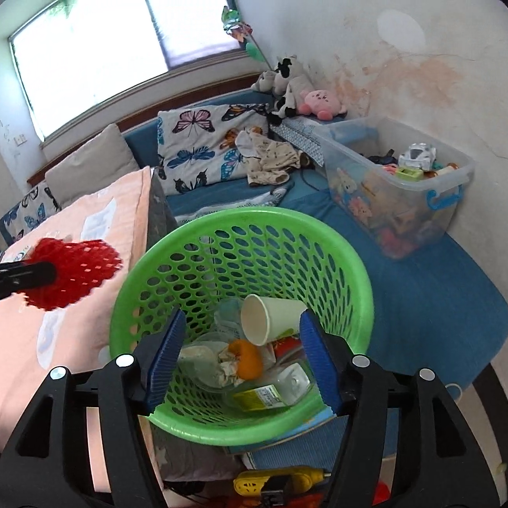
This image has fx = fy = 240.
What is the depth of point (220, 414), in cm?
24.3
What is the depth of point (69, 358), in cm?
21.0
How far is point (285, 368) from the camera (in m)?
0.275
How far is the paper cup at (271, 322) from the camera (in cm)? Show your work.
Actual size ~ 6.2 cm
Opposite edges: (269, 343), (275, 297)
Size in the image = sqrt((275 - 269)**2 + (343 - 297)**2) = 46 px
Distance = focal length * actual size / size in the image = 240 * 6.2 / 46 = 32.3 cm
